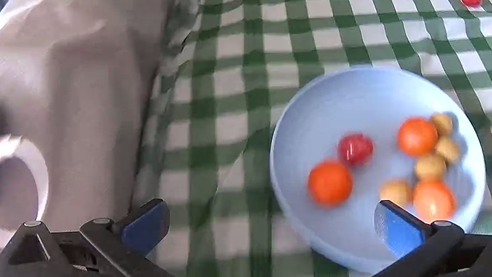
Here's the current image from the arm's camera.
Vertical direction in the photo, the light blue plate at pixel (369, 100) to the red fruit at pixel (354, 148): down.
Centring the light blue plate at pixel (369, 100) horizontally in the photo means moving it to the left.
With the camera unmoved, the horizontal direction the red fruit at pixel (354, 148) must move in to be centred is left.
